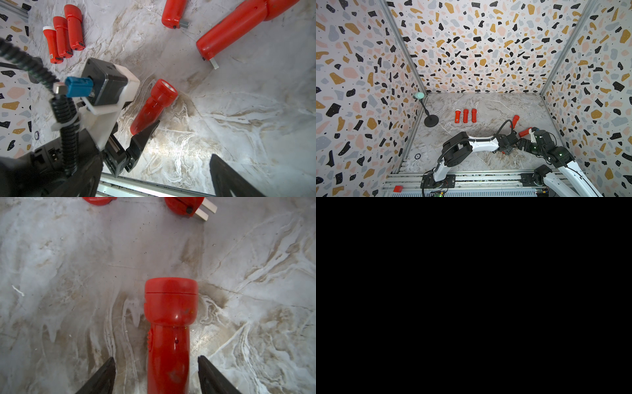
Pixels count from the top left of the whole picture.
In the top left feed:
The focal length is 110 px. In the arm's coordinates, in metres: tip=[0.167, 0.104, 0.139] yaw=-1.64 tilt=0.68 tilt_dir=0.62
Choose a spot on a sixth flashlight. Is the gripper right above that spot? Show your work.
Sixth flashlight: at (150, 109)
Spot straight below the gripper: (187, 129)
Error right in the picture ≈ -0.063 m
Error up in the picture ≈ 0.036 m
Picture right, in the arm's axes = (cos(yaw), sin(yaw)) = (cos(-1.64), sin(-1.64)) = (-0.069, -0.998)
Picture up, in the arm's axes = (-sin(yaw), cos(yaw)) = (0.998, -0.069)
Move = error right · picture right + error up · picture up = -0.063 · (-0.069, -0.998) + 0.036 · (0.998, -0.069) = (0.040, 0.060) m
Target = tip + move = (0.167, 0.104) + (0.040, 0.060) = (0.207, 0.164) m
Length of the move = √(0.040² + 0.060²) = 0.072 m
Lined up (within 0.02 m)? 0.072 ≥ 0.02, so no
